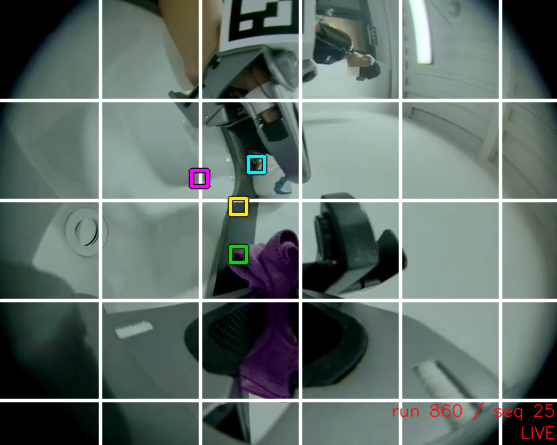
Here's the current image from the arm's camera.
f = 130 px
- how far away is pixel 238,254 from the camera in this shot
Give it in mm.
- About 104 millimeters
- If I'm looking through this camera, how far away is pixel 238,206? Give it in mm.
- About 216 millimeters
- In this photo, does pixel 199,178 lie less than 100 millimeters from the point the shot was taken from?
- No
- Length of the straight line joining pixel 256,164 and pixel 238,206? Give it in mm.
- About 163 millimeters
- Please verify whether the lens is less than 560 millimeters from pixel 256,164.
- Yes
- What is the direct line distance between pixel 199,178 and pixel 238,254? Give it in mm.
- About 197 millimeters
